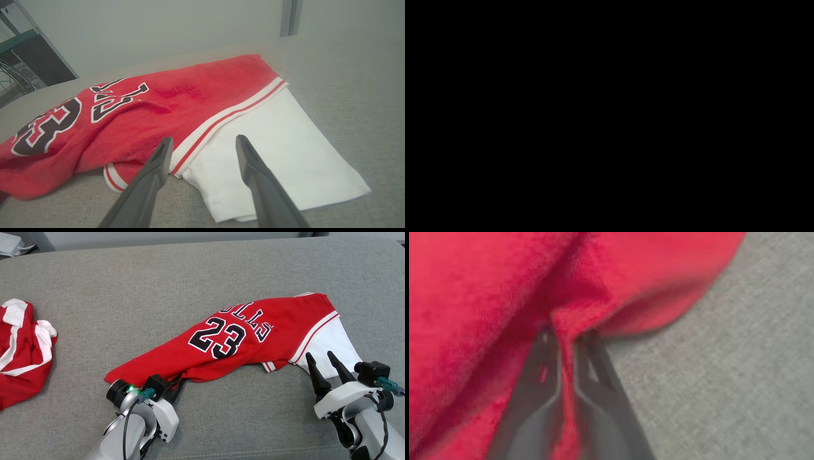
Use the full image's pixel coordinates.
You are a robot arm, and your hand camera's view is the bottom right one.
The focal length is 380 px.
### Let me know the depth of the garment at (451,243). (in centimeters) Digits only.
7.6

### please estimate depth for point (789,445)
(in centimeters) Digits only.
10.7

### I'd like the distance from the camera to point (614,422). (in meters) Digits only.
0.073

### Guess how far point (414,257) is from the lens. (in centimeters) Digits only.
7.5

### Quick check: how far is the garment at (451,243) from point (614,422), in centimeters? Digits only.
4.9

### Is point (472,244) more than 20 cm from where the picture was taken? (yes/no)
no

